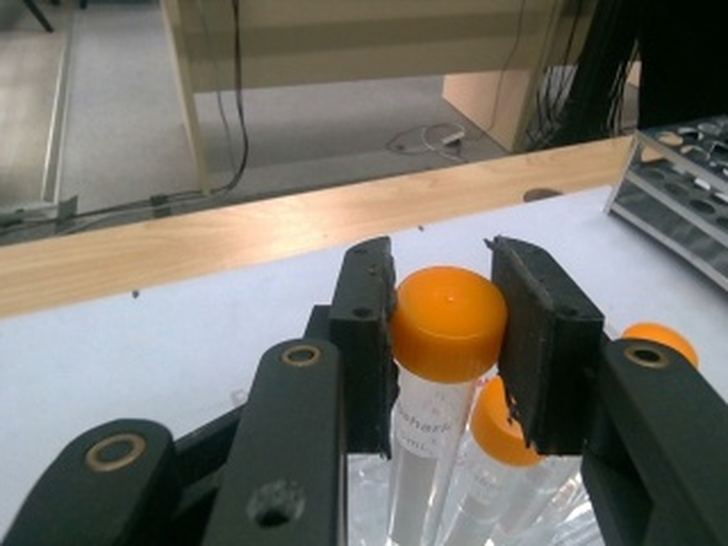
i need the depth for pixel [390, 121]
Use metres. Answer in a sentence.
From the viewpoint of this photo, pixel [390, 121] is 2.09 m away.
Identify the one closer to the camera: the orange-capped tube at [447, 326] or pixel [144, 194]. Answer in a sentence.
From the camera's viewpoint, the closer of the orange-capped tube at [447, 326] and pixel [144, 194] is the orange-capped tube at [447, 326].
Can you see whether pixel [103, 224] or pixel [174, 346] is farther from the camera? Answer in a sentence.
Of pixel [103, 224] and pixel [174, 346], the one with the larger depth is pixel [103, 224].
what is distance of pixel [133, 158] to the camera
Use metres. Answer in a sentence.
Relative to the camera, pixel [133, 158] sits at a depth of 1.76 m.
Quick one: depth of pixel [444, 396]? Use metres. Answer in a sentence.
The range from the camera to pixel [444, 396] is 0.10 m.
